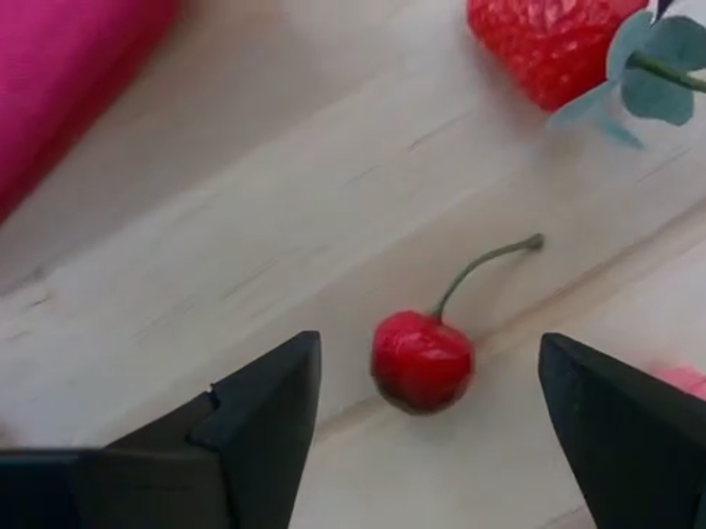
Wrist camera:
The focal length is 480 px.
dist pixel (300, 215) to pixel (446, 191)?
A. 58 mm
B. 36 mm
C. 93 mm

B.

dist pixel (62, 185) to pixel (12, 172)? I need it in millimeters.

11 mm

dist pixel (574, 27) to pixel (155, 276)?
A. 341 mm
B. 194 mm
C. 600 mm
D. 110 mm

D.

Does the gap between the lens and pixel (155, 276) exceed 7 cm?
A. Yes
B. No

A.

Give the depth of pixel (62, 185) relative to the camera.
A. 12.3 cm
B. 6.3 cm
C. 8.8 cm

A.

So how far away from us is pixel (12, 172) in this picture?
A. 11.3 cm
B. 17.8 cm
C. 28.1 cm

A.

